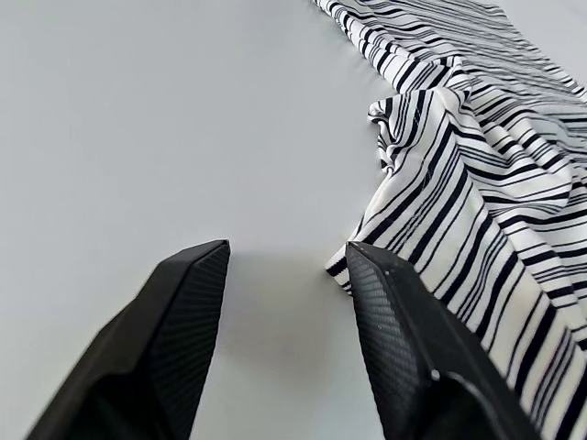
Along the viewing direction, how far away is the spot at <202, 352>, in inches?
About 2.9 in.

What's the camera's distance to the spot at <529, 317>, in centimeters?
About 12.5 cm.

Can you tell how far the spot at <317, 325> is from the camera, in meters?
About 0.103 m.

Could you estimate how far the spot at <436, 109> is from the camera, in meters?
About 0.164 m.

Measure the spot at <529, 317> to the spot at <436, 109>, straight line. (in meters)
About 0.120 m.

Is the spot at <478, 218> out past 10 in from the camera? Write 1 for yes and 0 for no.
0

